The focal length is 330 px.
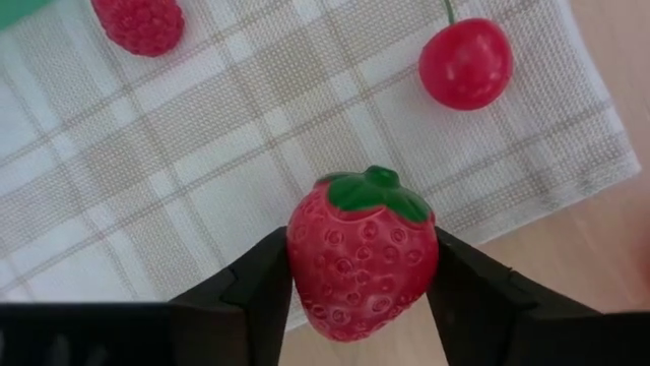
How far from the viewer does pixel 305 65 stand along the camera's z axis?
0.351ft

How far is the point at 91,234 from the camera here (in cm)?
11.5

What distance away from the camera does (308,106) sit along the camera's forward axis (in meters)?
0.108

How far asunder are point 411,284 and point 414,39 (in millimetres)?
74

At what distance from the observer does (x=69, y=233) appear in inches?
4.57

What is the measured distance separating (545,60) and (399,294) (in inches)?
3.33

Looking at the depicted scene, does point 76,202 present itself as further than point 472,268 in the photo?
Yes

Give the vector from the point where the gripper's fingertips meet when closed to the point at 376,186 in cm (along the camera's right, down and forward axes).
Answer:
(0.2, -1.9, -2.5)

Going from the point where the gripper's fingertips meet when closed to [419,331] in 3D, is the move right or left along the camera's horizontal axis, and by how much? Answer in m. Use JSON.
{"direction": "right", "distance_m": 0.023}

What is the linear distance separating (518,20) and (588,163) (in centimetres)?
4.9

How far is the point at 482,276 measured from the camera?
0.070 m

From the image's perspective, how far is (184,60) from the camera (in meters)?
0.110

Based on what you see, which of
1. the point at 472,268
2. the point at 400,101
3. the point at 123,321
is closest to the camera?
the point at 123,321

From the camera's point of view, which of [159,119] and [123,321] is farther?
[159,119]

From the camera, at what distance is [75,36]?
0.362ft

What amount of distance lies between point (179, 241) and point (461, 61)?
10.7 cm

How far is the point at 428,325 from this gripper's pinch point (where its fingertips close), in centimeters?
4.0

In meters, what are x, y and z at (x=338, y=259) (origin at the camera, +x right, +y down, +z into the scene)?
(0.003, 0.017, 0.078)

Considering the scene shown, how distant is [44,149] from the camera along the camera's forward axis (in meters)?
0.115

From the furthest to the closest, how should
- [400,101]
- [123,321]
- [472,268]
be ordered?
1. [400,101]
2. [472,268]
3. [123,321]

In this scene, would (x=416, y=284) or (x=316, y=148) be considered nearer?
(x=416, y=284)

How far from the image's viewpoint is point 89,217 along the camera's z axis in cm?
11.5

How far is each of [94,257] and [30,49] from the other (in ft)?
0.245

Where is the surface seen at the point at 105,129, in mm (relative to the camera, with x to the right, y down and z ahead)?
(-77, -20, 113)

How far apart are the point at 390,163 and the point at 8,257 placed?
5.52 inches

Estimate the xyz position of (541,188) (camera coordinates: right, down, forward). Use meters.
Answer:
(0.069, 0.001, 0.105)

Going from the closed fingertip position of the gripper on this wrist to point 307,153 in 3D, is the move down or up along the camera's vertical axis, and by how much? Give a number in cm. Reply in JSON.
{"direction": "up", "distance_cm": 3.0}
